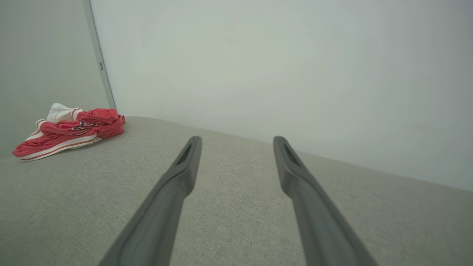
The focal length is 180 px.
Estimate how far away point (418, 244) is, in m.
0.211
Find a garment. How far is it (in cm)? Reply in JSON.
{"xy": [70, 131], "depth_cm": 37.8}
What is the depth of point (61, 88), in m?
0.737
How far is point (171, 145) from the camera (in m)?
0.423
